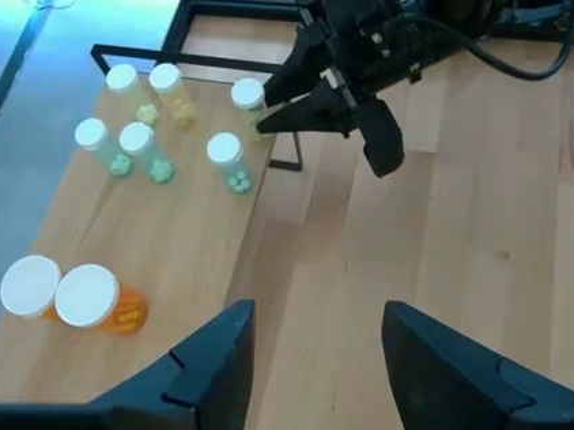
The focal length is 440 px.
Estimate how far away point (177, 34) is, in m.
0.657
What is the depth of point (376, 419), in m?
0.454
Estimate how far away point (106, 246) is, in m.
0.397
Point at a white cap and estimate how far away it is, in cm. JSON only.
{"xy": [33, 276], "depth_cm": 32.5}
